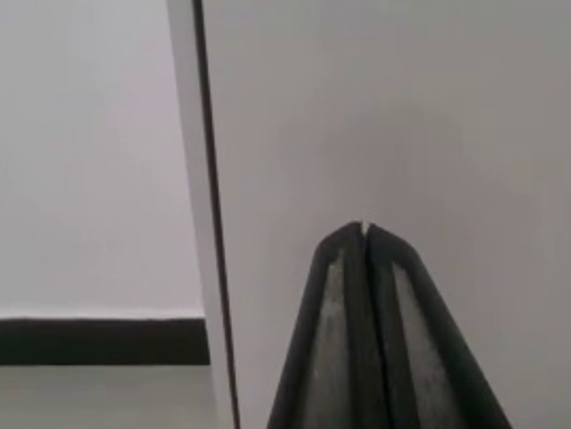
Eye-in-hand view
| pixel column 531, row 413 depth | 46 cm |
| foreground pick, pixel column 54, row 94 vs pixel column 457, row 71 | pixel column 457, row 71 |
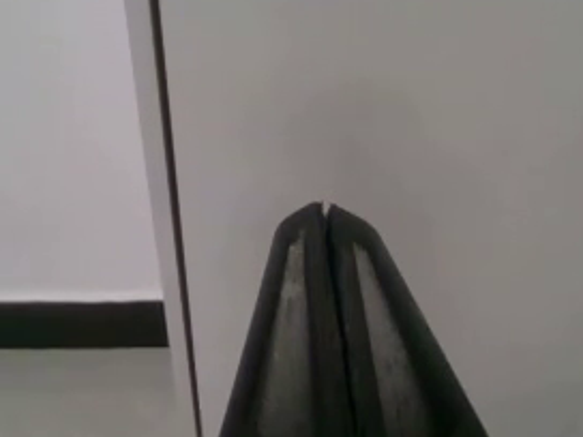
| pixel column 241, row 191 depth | 34 cm |
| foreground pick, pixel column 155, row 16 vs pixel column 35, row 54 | pixel column 155, row 16 |
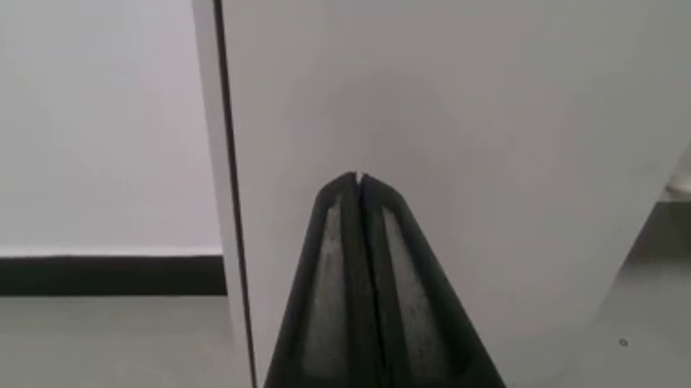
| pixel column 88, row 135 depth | 68 cm |
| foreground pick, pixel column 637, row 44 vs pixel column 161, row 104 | pixel column 637, row 44 |
